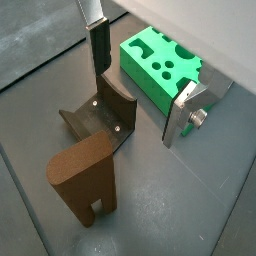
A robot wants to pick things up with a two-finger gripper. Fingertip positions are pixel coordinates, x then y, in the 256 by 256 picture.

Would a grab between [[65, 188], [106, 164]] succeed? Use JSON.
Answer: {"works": false, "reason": "too_narrow"}

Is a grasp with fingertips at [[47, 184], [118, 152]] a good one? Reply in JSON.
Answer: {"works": true}

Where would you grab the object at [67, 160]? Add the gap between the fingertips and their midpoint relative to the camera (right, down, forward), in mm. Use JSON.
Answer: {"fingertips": [[51, 200], [117, 155]], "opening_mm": 78, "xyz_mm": [-42, 40, 172]}

